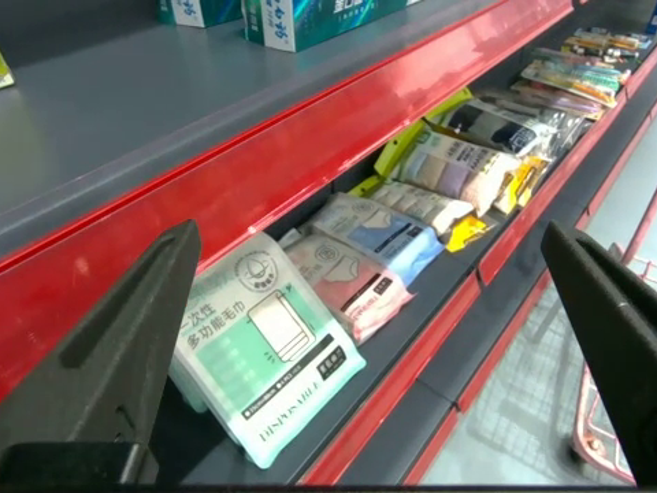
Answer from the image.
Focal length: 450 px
Q1. How far does the white-and-mint packet lie from the point of view of this shot? Tell me briefly. (Use "N/A" if it's out of view.)
A1. The depth is 51.4 centimetres.

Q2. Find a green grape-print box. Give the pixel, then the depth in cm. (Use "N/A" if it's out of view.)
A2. N/A

